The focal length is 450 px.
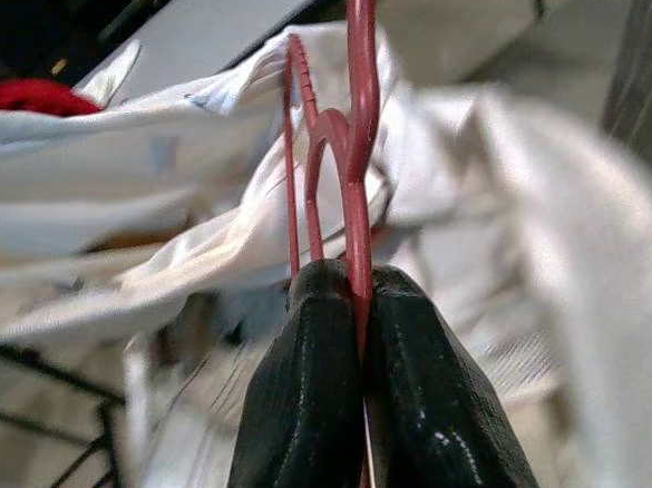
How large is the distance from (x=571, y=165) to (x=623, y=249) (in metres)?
0.047

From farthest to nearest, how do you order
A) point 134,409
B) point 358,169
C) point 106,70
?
point 106,70
point 134,409
point 358,169

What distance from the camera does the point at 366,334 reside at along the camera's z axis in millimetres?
78

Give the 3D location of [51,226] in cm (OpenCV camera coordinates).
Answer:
(-13.7, -0.9, 22.1)

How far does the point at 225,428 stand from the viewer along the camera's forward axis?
0.272 meters

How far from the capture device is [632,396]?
14.1 cm

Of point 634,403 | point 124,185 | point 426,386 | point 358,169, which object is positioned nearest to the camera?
point 426,386

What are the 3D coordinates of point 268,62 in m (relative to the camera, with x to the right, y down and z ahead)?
(-0.027, -0.085, 0.209)

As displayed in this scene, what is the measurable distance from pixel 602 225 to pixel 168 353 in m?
0.306

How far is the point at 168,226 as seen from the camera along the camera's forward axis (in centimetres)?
25.3

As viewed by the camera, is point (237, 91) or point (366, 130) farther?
point (237, 91)

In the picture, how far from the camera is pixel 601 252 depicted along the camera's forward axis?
0.169 meters

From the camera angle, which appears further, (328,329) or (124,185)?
(124,185)

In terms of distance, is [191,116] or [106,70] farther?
[106,70]

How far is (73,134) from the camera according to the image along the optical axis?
0.208 meters

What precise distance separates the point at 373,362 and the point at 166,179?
0.645 ft

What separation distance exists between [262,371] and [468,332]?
0.219 metres

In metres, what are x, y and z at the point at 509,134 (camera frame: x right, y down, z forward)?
(0.081, -0.048, 0.197)

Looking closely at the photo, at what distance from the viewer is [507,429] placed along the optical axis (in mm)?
62

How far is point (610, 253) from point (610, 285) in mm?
16

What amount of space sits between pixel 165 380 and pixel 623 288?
297 millimetres

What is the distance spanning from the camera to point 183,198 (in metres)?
0.244

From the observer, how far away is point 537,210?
17.5 cm
